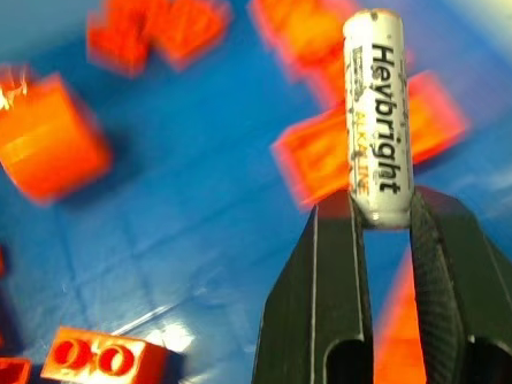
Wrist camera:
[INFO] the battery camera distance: 10.0 centimetres
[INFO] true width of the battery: 1.4 centimetres
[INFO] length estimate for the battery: 5.0 centimetres
